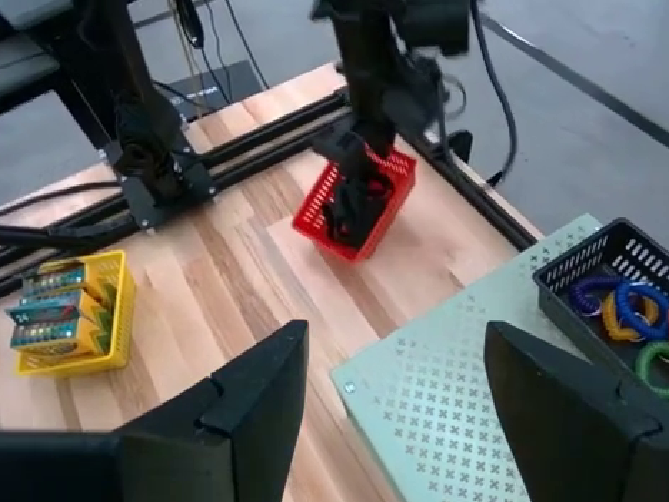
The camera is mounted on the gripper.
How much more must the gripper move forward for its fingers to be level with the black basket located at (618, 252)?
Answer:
31.0 cm
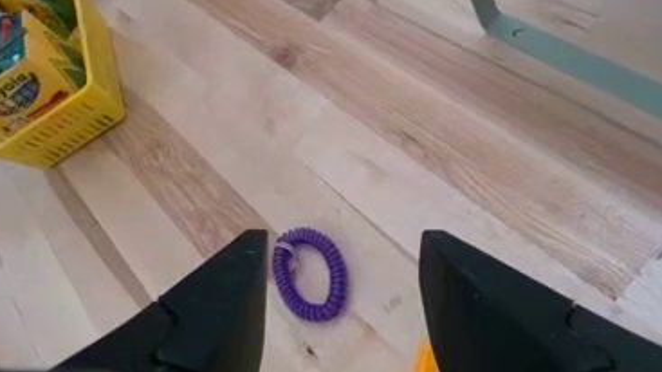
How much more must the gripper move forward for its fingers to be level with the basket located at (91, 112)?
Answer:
34.3 cm
